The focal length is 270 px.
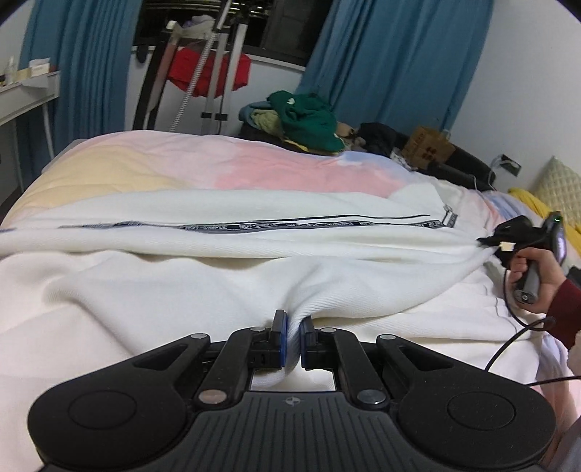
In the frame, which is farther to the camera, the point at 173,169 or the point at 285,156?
the point at 285,156

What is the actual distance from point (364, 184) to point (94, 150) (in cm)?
47.9

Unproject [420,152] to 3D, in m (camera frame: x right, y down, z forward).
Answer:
(0.927, -0.717, 1.697)

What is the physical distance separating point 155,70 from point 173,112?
711mm

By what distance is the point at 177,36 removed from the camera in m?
0.732

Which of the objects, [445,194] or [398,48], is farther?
[398,48]

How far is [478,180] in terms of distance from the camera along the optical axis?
1319 mm

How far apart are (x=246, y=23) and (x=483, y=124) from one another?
1.809 m

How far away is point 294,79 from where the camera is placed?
1493mm

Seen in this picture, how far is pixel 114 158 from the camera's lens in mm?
313

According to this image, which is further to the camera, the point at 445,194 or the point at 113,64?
the point at 113,64

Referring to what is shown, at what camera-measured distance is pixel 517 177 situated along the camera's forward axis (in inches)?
51.36

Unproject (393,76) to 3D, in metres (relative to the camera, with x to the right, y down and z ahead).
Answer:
(0.722, -1.235, 1.519)

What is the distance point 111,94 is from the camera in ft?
3.766

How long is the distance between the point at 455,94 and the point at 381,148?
114.9 centimetres

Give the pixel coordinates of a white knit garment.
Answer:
(225, 261)

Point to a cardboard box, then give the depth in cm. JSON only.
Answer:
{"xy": [429, 149], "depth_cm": 168.0}

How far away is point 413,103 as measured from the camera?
1.658 meters

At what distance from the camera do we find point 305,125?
1234mm
